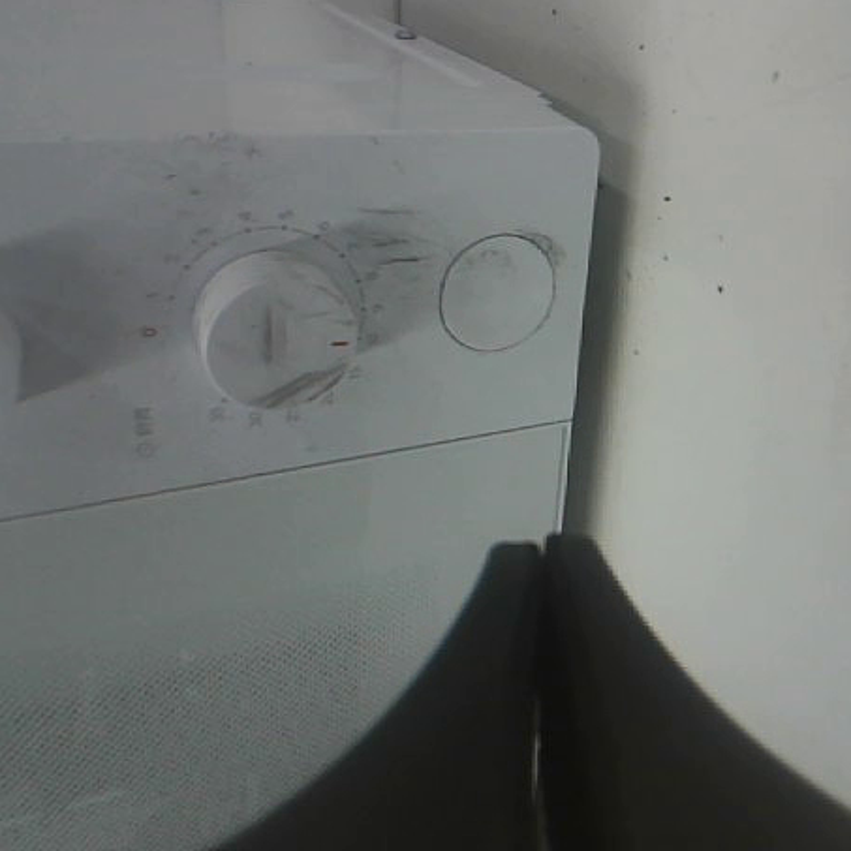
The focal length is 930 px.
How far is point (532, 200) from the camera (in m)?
0.260
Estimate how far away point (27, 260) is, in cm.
21.2
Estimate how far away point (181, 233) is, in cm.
22.3
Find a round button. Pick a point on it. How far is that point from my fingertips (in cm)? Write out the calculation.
Where the fingertips would meet: pixel (537, 607), depth: about 12.0 cm
Round button: pixel (496, 288), depth: about 26.6 cm
Ahead = object depth - fingertip depth = 26.6 - 12.0 = 14.6 cm
Right of the fingertips: about -1.1 cm
Down from the fingertips: about -5.3 cm
Straight-line distance = sqrt(ahead^2 + right^2 + down^2) = sqrt(14.6^2 + (-1.1)^2 + (-5.3)^2) = 15.6 cm
